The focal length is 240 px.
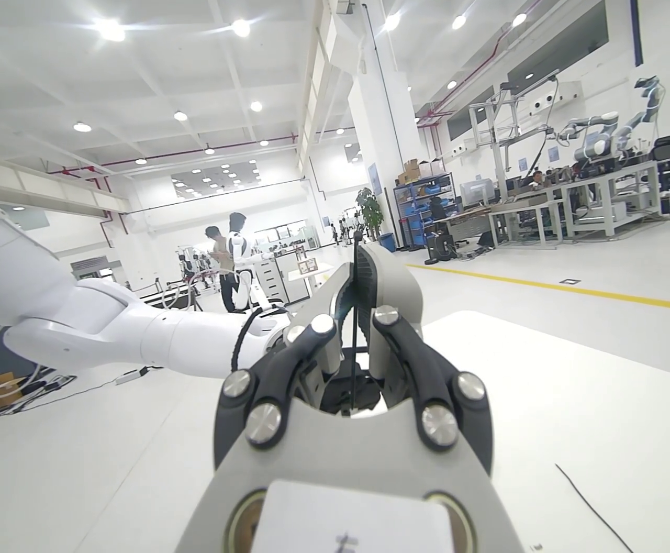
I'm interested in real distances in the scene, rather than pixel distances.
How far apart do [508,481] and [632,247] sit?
355.8 centimetres

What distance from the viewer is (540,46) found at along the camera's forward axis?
16.225 feet

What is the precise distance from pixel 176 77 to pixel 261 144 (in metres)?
2.491

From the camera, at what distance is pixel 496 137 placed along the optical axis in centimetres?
375.0

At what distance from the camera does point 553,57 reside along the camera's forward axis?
485.1 cm

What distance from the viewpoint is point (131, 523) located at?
3.457 ft

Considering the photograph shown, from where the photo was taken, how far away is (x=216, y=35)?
398.3 centimetres

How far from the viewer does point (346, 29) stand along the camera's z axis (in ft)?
12.163

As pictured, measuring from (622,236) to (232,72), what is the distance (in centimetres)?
688.7

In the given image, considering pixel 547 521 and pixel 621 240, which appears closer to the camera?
pixel 547 521

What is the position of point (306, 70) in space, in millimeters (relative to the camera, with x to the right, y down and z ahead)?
(-1073, -4143, 5136)

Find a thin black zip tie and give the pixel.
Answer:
(356, 313)

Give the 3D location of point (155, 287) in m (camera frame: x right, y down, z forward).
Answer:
(-5.350, 0.774, 6.251)

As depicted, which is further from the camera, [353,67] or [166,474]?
[353,67]

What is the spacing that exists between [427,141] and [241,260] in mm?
6326

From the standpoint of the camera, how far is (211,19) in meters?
3.734

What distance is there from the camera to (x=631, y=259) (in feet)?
7.401

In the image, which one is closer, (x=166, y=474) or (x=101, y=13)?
(x=166, y=474)
